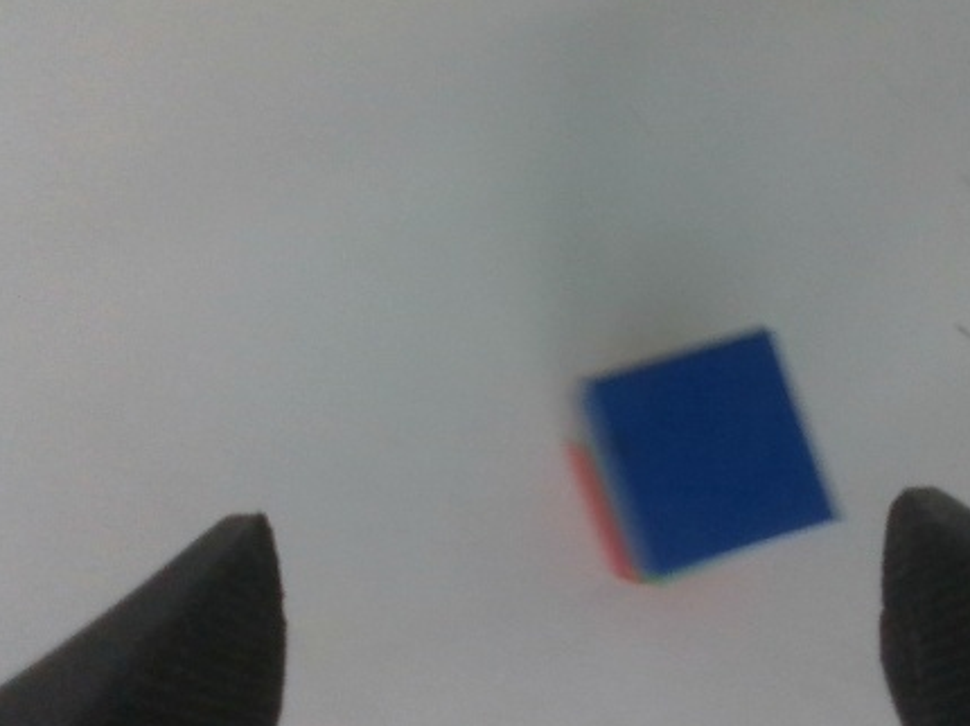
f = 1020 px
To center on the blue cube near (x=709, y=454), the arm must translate right.
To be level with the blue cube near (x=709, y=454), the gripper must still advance 13.7 cm.
